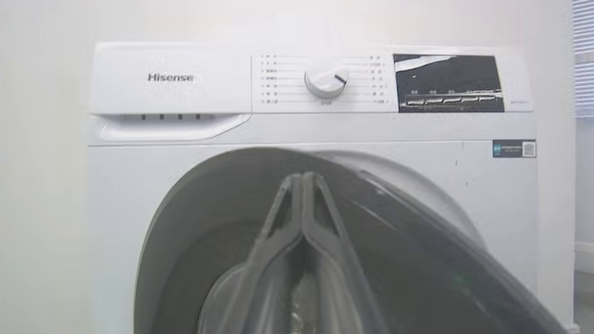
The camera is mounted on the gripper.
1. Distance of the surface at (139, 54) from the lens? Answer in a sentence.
The surface at (139, 54) lies at roughly 411 mm from the camera.
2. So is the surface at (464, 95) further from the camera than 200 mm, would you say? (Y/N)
Y
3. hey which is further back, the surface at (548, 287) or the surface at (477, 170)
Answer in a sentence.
Of the surface at (548, 287) and the surface at (477, 170), the more distant from the viewpoint is the surface at (548, 287).
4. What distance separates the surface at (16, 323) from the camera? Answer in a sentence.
The surface at (16, 323) lies at roughly 855 mm from the camera.
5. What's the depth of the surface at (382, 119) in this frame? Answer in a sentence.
The surface at (382, 119) appears at a camera distance of 438 mm.
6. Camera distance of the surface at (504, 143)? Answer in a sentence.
The z-distance from the camera to the surface at (504, 143) is 451 mm.
